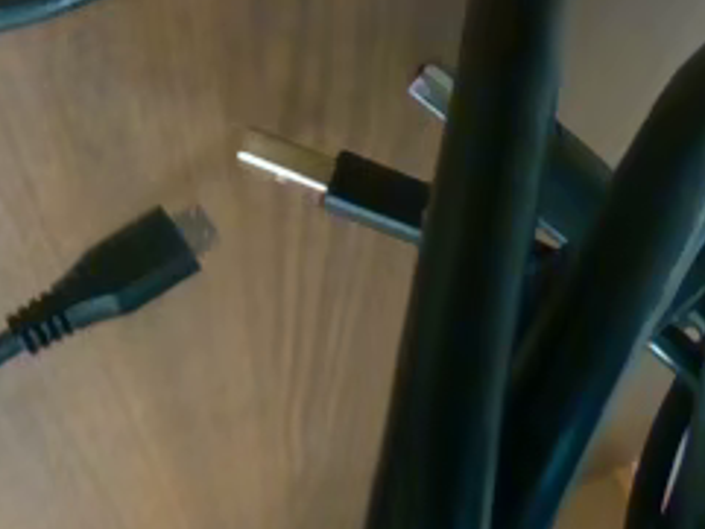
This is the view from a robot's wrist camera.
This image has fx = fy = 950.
Query: does point <232, 264> sit closer to the lens than point <21, 45> does
Result: No.
Query: Tell me the distance between the camera and point <276, 287>.
Result: 0.366 m.
Query: Depth reading at point <308, 510>?
Result: 0.685 m.
Query: depth from camera for point <1, 290>
Result: 0.301 m.
